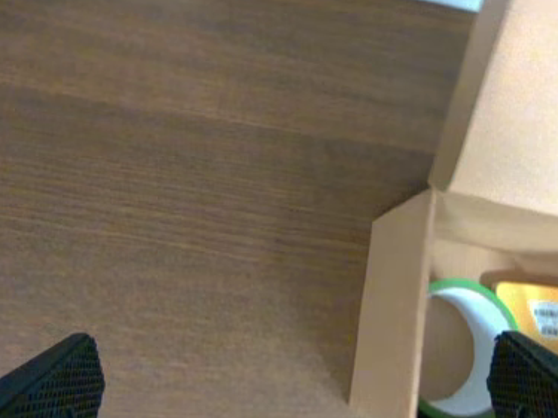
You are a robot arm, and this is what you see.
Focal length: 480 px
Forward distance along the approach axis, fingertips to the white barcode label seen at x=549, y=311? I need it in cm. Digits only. 21.1
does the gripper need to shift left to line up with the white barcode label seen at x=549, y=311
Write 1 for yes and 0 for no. 0
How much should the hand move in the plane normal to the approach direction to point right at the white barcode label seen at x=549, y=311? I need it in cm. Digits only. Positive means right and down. 18.5, 16.9
